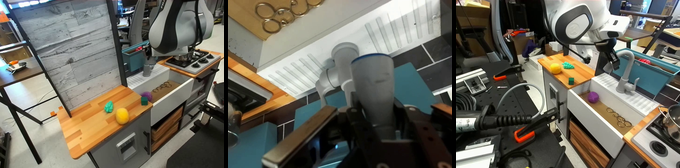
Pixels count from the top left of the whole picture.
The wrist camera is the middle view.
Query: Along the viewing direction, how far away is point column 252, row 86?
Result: Looks like 13 inches.
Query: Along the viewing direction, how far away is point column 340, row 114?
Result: Looks like 5 inches.
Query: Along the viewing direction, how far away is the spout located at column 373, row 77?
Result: Looks like 6 inches.
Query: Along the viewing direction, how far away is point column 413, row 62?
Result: Looks like 12 inches.
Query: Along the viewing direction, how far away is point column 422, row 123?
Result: Looks like 4 inches.
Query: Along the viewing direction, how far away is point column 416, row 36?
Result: Looks like 12 inches.
